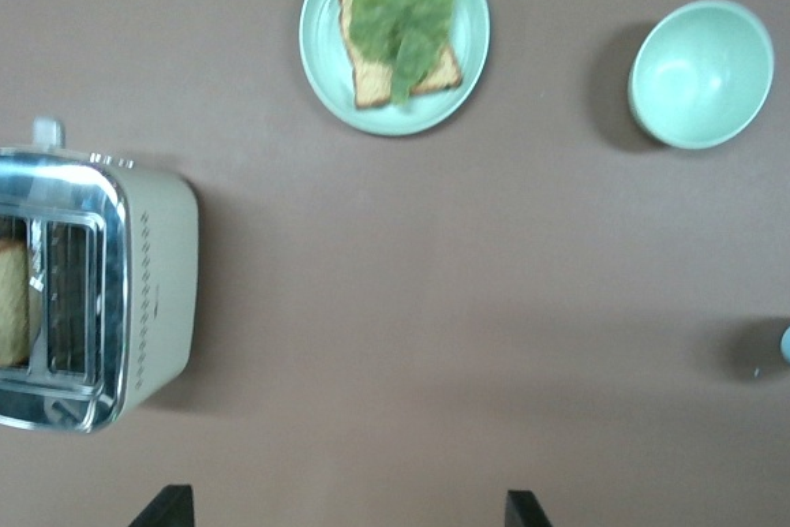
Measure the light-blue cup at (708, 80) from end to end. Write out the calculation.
Physical size ≈ 13.5 cm
Opposite edges: (655, 27), (750, 122)
Apparent size = sqrt((750 - 655)^2 + (122 - 27)^2) = 134 px
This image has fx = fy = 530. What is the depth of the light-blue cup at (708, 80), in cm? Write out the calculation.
Distance from the camera = focal length * physical size / apparent size = 530 * 13.5 / 134 = 53.4 cm
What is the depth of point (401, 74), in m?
0.543
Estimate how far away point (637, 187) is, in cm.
59.2
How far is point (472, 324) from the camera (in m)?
0.629
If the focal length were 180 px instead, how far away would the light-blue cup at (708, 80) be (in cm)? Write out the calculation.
Distance from the camera = focal length * physical size / apparent size = 180 * 13.5 / 134 = 18.1 cm
